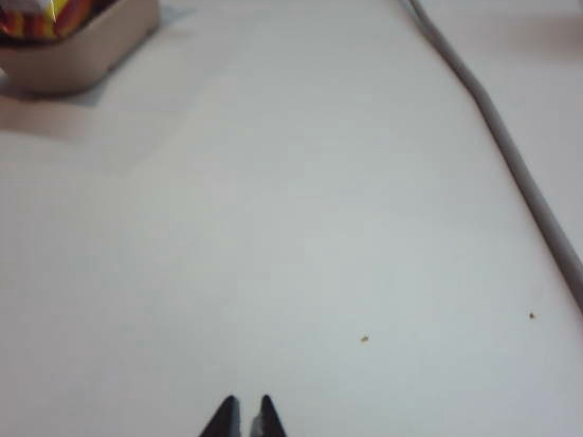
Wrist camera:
Q: how far between the box near 77,47 and the point at 12,50
[1] 7 mm
[2] 24 mm
[3] 46 mm
[4] 13 mm
A: 3
Q: Estimate the camera's range to the box near 77,47.
[1] 154 mm
[2] 242 mm
[3] 378 mm
[4] 592 mm
A: 3
Q: Give me the direct distance from the point at 561,40 to the point at 192,213.
[1] 298 mm
[2] 511 mm
A: 1
Q: Could you work out the distance between the point at 90,246 and the point at 403,430?
[1] 384 mm
[2] 192 mm
A: 2
Q: The point at 403,430 or the point at 12,50, which one's closer?
[1] the point at 403,430
[2] the point at 12,50
A: 1
